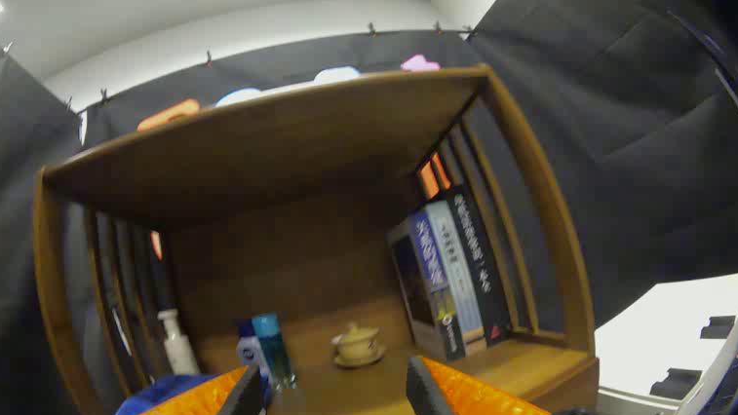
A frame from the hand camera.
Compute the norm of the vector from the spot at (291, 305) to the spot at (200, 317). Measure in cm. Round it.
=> 19
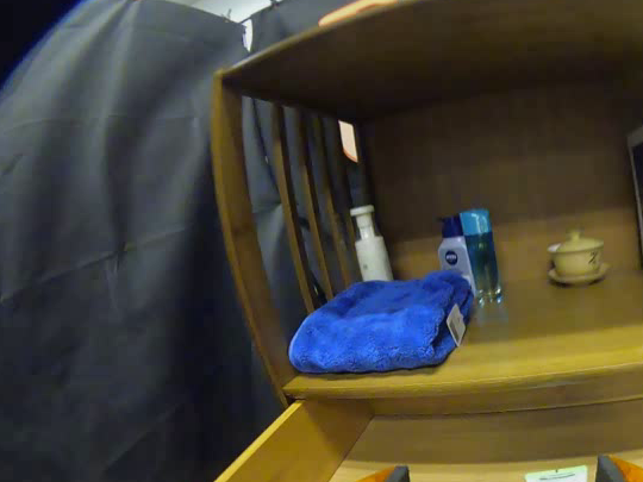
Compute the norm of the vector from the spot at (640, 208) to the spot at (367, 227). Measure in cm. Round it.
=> 41
